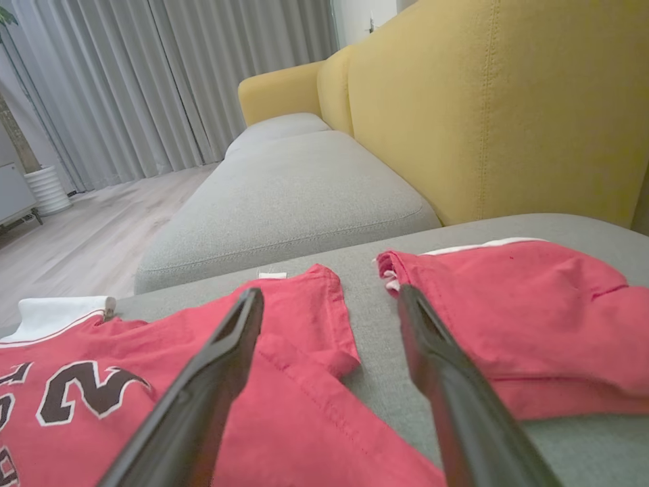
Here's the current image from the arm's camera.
[INFO] the spot at (561, 268) camera range: 23.1 cm.
[INFO] the garment at (95, 379) z distance from camera: 20.1 cm.
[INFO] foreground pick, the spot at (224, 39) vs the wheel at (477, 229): Can't see any wheel.
